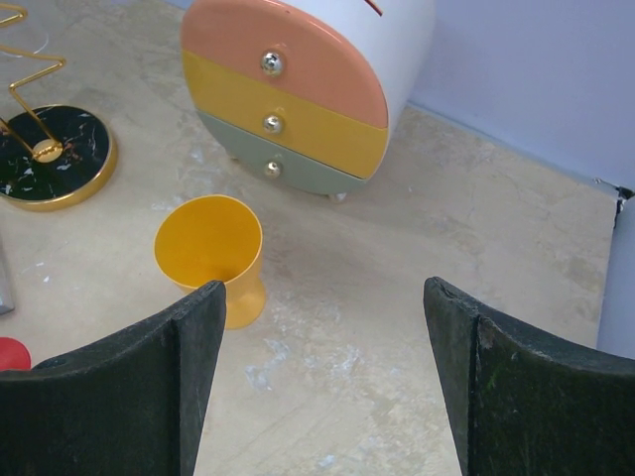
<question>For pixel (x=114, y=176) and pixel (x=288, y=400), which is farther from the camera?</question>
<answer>Pixel (x=114, y=176).</answer>
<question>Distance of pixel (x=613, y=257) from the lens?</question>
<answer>~0.536 m.</answer>
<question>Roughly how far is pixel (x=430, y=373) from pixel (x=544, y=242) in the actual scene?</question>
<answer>~0.251 m.</answer>
